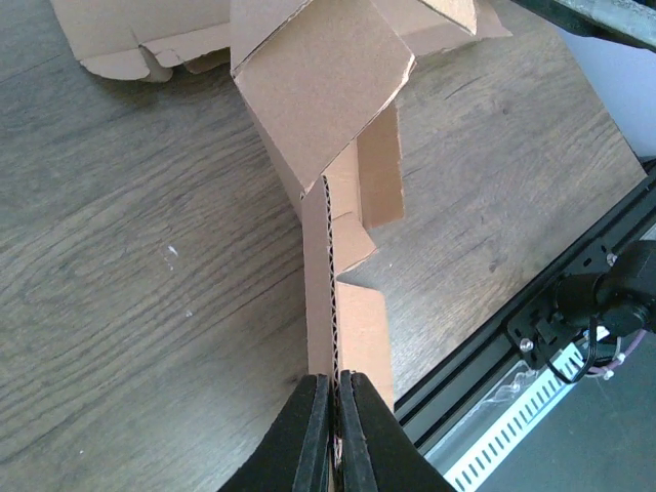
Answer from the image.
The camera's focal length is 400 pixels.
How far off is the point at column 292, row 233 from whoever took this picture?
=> Its depth is about 42.4 centimetres.
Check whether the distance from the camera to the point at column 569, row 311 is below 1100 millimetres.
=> yes
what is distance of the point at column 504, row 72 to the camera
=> Its depth is about 53.8 centimetres.
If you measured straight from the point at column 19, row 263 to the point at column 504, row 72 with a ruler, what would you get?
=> 59.8 centimetres
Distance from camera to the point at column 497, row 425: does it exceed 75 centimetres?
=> no
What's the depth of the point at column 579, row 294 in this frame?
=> That's 45.1 centimetres.
